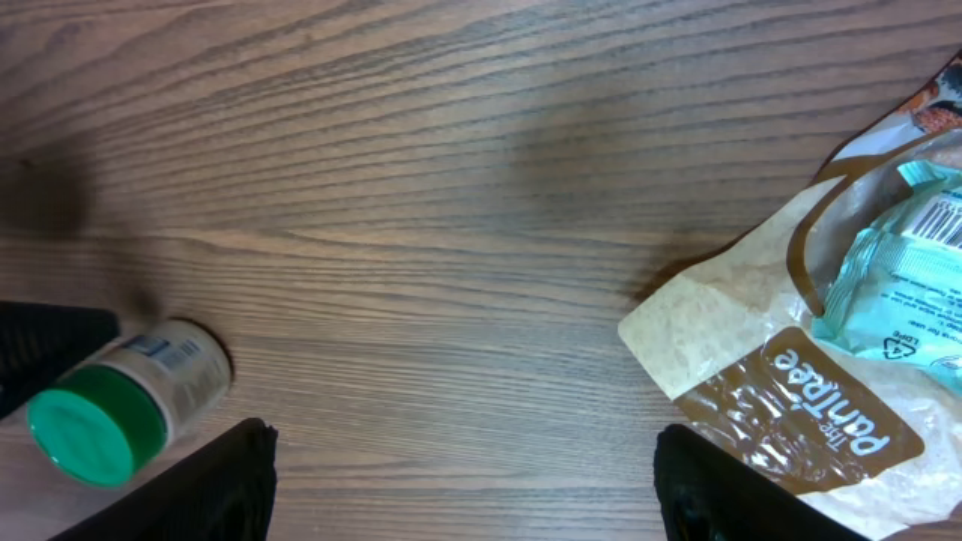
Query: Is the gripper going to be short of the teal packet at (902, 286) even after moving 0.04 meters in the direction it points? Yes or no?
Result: Yes
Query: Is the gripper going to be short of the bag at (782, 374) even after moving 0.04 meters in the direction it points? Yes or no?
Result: Yes
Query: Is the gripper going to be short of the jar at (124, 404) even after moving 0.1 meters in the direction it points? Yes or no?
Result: Yes
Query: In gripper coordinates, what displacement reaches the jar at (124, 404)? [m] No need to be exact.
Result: 0.19 meters left / 0.10 meters down / 0.13 meters forward
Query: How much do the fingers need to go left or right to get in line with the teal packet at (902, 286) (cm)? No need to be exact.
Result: 15 centimeters right
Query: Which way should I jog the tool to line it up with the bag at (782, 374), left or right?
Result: Right
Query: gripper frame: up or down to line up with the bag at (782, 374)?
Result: Down
